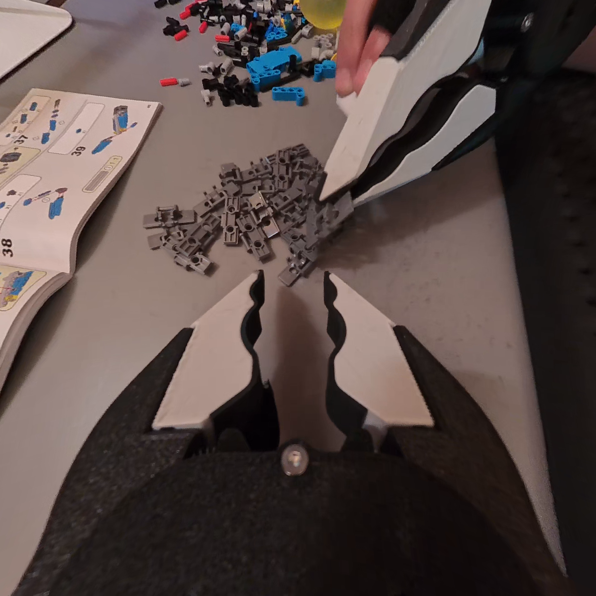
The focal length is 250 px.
Work out how far the open booklet at (58, 180) is from the camera's viewpoint. Give it in inches. 7.6 in
Checking: how far is the grey tabletop at (129, 322) from the open booklet at (58, 180)? Give it in inches. 5.2 in
What's the depth of the spot at pixel (501, 253) in this frame? Give it in inches. 7.5 in
Where along the depth axis is the grey tabletop at (129, 322), counting from the camera? Give it in inches. 6.5 in
Between the spot at pixel (355, 115) and the spot at pixel (310, 83), how far is it? Give it in inches. 7.8 in
Given 2 in, is the spot at pixel (33, 370) nearer the camera than that? Return a boolean. false
Is the camera closer to the spot at pixel (355, 115) than to the spot at pixel (280, 526)? Return a boolean. false
